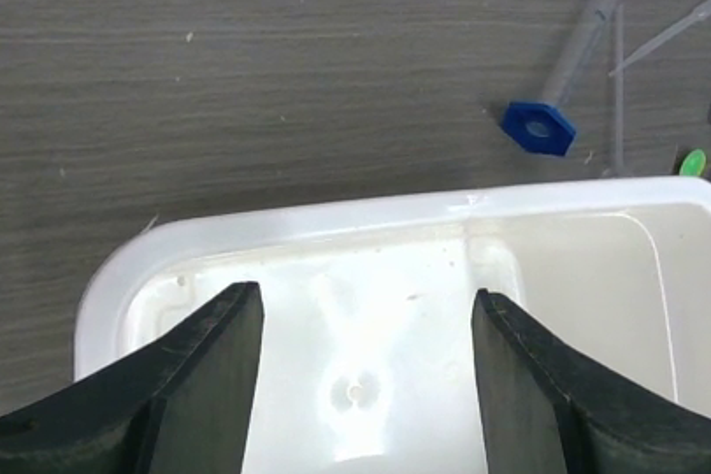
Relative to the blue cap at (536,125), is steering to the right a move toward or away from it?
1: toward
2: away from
1

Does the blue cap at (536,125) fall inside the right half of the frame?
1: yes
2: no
1

